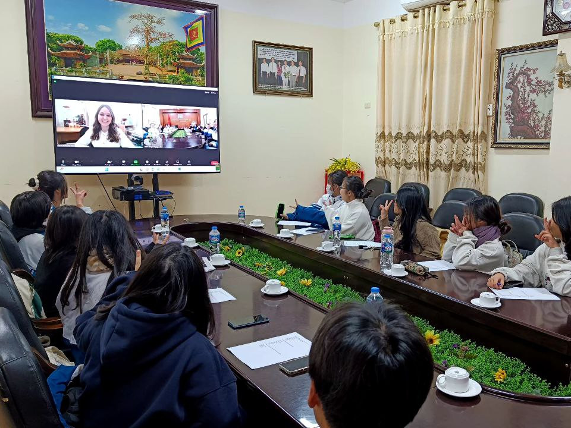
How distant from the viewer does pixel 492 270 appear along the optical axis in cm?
272

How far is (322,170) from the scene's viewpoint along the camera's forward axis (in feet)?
22.1

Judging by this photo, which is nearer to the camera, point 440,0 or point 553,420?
point 553,420

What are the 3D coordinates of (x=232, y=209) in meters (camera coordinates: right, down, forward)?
(-0.65, -0.06, 6.22)

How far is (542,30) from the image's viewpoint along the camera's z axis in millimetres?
4375

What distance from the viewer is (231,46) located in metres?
5.93

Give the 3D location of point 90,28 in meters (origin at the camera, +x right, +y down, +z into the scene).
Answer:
(-1.96, -1.88, 5.15)

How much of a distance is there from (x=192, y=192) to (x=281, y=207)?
1.55 metres

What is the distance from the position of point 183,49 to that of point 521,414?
5.26 metres

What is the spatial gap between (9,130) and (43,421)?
14.9 ft

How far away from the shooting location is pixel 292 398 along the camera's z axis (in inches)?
55.3

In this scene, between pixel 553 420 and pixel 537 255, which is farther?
pixel 537 255

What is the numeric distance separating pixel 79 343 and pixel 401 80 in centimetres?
496

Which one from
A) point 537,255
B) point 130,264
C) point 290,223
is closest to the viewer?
point 130,264

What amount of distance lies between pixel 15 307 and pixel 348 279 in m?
1.75

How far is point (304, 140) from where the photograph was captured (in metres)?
6.55

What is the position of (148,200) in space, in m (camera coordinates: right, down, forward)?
(-1.44, -0.15, 5.35)

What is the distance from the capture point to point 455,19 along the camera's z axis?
500 centimetres

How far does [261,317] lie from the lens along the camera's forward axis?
2031 millimetres

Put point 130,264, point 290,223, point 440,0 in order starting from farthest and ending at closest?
point 440,0
point 290,223
point 130,264

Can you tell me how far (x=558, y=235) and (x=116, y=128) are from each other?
4.17 m

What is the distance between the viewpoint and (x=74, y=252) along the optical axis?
239 cm

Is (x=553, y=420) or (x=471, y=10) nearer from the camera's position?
(x=553, y=420)
